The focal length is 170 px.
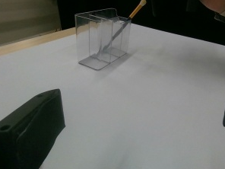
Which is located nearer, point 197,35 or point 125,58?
point 125,58

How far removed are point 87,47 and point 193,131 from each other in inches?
9.58

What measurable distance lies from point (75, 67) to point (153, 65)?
0.578 ft

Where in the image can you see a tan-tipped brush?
(137, 10)

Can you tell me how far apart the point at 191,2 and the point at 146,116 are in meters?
0.270

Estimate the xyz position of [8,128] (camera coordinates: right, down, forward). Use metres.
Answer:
(-0.034, 0.015, 0.058)

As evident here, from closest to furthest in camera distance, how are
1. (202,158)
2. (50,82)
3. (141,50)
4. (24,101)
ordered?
(202,158)
(24,101)
(50,82)
(141,50)

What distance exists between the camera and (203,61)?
427 mm

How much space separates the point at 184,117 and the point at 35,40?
47.5 centimetres

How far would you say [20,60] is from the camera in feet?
1.189

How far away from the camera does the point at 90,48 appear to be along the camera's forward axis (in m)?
0.334

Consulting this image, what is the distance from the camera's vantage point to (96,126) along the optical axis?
22.5 cm

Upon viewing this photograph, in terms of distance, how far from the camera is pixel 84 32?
1.057 ft

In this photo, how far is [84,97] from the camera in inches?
10.85

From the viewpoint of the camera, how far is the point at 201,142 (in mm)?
209

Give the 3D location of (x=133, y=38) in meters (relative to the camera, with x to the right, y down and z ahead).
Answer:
(0.069, -0.151, 0.536)

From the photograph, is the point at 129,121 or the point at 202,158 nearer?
the point at 202,158

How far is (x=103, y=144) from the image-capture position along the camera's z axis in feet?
0.664
